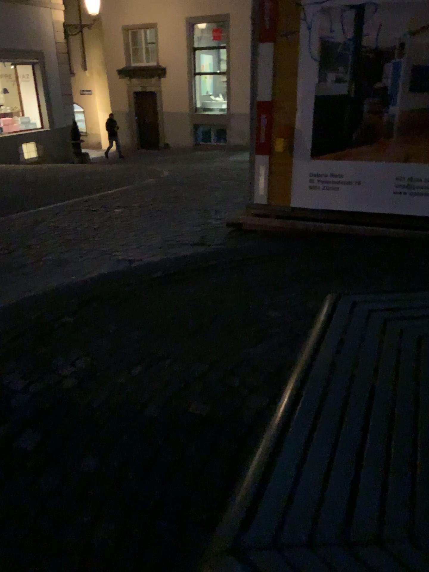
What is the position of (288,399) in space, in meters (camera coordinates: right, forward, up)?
(0.23, 1.47, -0.38)

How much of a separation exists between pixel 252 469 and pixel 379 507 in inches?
12.2

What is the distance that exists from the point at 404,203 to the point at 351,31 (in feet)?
5.24

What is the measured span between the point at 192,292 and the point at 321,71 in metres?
2.49

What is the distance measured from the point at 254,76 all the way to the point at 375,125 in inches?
48.7

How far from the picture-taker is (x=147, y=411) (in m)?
2.05

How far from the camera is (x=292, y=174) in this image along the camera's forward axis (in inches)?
184

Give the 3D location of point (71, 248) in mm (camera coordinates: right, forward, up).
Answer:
(-1430, 4719, 319)

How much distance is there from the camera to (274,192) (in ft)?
16.3

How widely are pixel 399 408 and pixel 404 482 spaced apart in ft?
0.95

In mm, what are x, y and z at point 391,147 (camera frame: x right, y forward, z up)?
(1621, 4281, 1208)

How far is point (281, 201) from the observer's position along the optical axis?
4.89 meters

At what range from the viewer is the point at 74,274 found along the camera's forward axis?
402cm

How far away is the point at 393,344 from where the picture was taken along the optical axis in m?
1.78

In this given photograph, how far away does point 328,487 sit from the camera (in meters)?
1.19

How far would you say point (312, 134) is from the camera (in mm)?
4504

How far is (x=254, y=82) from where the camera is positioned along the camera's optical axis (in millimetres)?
4543
